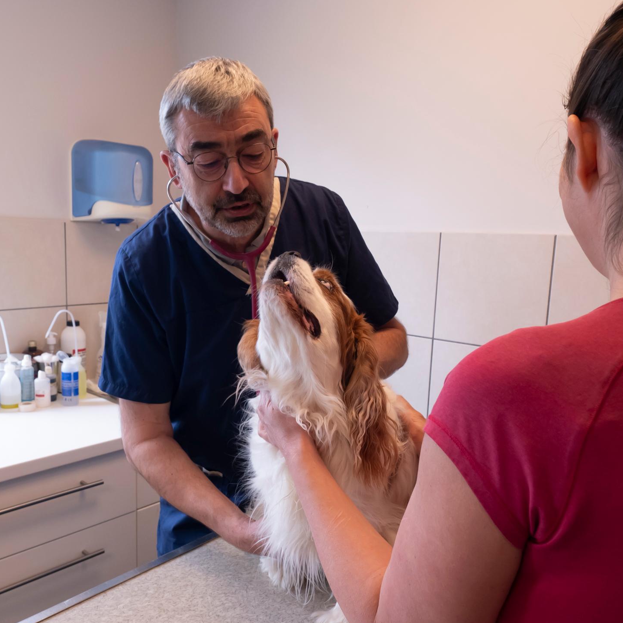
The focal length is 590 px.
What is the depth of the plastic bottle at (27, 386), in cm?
230.5
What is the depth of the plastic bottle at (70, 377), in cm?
243.0
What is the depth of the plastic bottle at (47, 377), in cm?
242.4
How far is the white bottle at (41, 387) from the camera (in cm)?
234.2
